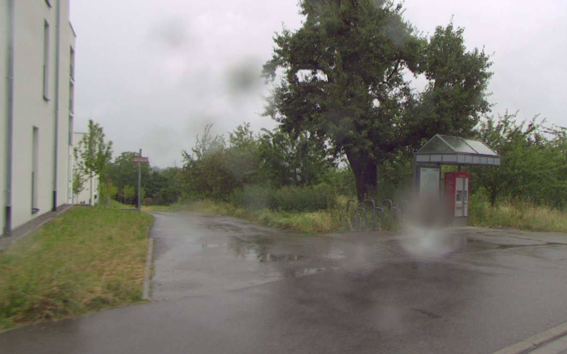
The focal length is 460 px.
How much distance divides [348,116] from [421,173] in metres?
3.17

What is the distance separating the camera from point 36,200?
14096mm

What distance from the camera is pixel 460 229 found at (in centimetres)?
1448

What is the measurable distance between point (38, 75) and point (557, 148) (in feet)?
91.4

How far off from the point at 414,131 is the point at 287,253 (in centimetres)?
998

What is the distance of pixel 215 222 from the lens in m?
14.7

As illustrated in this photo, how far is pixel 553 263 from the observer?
8049 millimetres

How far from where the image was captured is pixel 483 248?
404 inches

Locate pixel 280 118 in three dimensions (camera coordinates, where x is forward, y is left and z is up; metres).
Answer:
(19.70, 0.09, 2.39)

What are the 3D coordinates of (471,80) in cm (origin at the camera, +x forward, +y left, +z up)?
(1602, -659, 326)

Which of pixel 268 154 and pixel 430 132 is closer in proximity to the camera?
pixel 430 132

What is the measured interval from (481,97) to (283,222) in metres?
9.20

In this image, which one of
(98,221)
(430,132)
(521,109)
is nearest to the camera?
(98,221)

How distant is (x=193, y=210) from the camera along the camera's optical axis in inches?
1267

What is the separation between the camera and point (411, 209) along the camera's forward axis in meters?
15.6

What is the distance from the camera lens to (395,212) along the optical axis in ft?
51.6

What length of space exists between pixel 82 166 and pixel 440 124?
16823mm

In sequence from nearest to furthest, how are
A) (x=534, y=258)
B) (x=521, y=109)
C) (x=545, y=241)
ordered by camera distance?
1. (x=534, y=258)
2. (x=545, y=241)
3. (x=521, y=109)

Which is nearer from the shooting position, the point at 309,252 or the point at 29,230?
the point at 309,252

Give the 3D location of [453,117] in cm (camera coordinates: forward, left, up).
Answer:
(1599, -592, 200)

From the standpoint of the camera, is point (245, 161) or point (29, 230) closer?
point (29, 230)

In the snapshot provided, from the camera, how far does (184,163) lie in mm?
44088

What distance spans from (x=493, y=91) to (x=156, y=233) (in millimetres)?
13648
